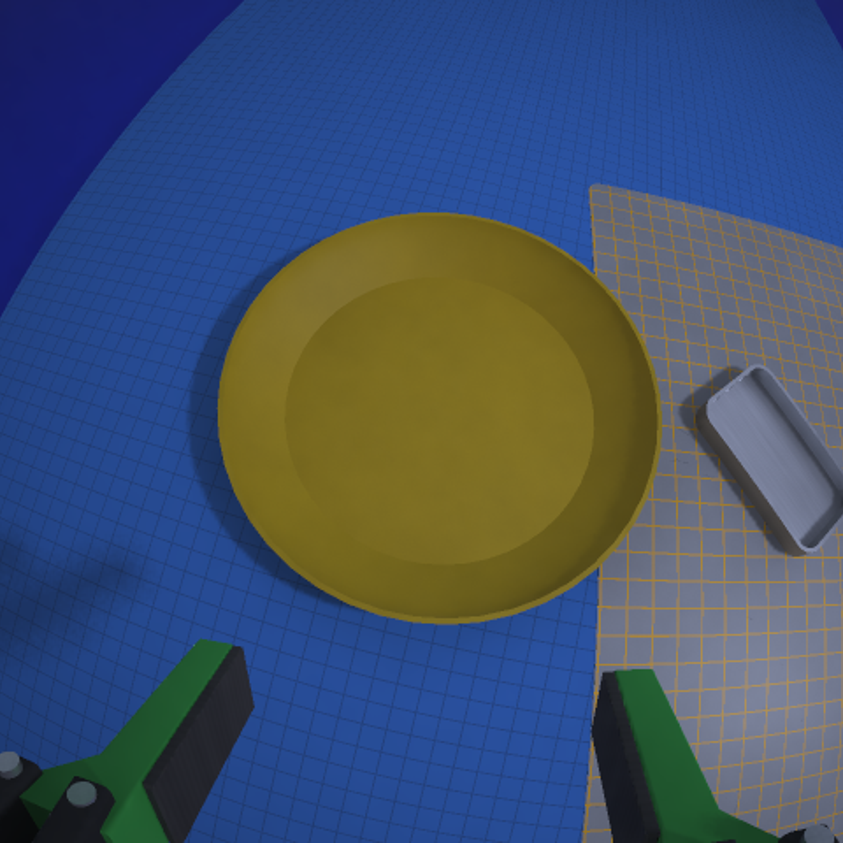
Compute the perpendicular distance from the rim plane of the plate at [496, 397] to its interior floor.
2.6 centimeters
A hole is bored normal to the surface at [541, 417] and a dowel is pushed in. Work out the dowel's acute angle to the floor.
90°
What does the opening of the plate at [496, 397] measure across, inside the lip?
23.3 centimeters
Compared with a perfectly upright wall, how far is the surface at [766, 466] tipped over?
90°
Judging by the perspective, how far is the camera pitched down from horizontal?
68°
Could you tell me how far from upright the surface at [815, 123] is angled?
90°
